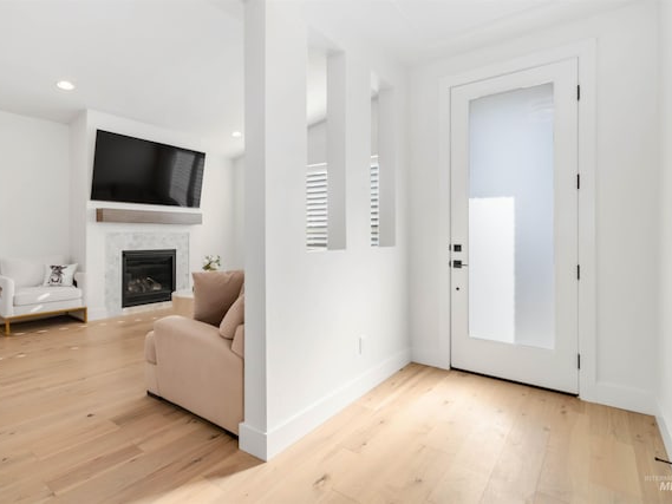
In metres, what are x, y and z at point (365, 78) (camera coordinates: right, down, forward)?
(0.22, -1.30, 2.81)

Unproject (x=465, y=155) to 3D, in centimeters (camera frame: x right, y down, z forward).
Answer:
(105, -79, 309)

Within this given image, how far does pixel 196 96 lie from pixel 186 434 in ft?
13.1

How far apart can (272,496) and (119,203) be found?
15.7 feet

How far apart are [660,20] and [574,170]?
94cm

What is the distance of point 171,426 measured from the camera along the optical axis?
2214 millimetres

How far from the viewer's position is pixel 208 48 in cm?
364

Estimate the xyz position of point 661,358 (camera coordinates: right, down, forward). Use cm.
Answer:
(191, 62, 227)

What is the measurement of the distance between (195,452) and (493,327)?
230cm

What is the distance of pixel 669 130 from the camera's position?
6.82 ft

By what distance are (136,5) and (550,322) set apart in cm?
404

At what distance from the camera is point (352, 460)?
1905mm

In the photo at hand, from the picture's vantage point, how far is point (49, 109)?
4.65m

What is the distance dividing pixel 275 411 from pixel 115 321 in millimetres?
3968

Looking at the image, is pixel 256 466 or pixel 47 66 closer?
pixel 256 466

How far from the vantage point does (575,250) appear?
2662mm

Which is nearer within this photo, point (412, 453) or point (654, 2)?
point (412, 453)

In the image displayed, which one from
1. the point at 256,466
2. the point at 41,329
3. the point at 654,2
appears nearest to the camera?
the point at 256,466

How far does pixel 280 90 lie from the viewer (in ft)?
6.54

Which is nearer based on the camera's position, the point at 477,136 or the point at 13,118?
the point at 477,136

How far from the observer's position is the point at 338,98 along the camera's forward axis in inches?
103

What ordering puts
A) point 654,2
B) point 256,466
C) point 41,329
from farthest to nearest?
point 41,329, point 654,2, point 256,466

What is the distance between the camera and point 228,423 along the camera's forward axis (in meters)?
2.11
